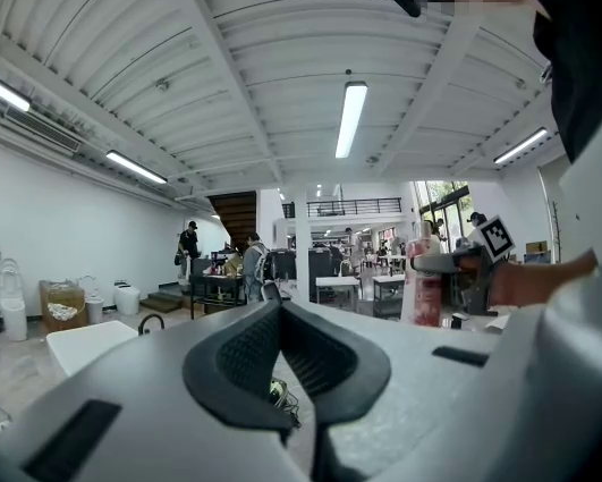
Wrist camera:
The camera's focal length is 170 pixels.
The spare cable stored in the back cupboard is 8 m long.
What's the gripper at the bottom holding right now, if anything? Nothing, it looks empty
So how far away from us is the spot seen at column 427, row 287 in this picture? Use a full sentence. Looking through the camera, the spot seen at column 427, row 287 is about 0.24 metres away.
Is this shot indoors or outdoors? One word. Indoors
Estimate the true distance between the spot at column 406, row 302 and the spot seen at column 427, row 287. Use a full sentence. The spot at column 406, row 302 and the spot seen at column 427, row 287 sit about 0.05 metres from each other.
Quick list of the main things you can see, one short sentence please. There are black gripper fingers, a reddish cylinder, a black-and-white marker tag, desks, people, a staircase and ceiling lights.
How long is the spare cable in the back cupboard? 8 m
